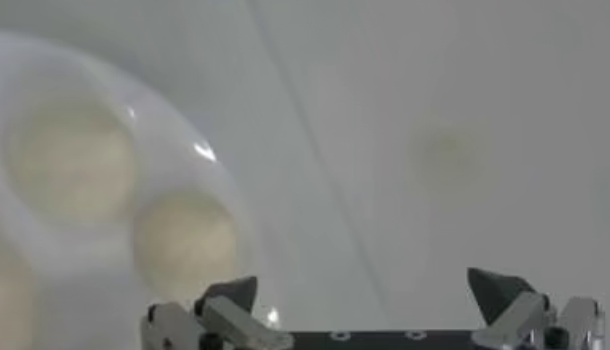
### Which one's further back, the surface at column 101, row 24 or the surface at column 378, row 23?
The more distant is the surface at column 378, row 23.

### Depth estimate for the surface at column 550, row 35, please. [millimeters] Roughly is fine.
Looks like 511 millimeters.

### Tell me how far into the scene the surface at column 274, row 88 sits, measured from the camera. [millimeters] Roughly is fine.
615 millimeters, roughly.

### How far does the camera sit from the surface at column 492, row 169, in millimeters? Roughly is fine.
Roughly 545 millimeters from the viewpoint.

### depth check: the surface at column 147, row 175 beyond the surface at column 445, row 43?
No

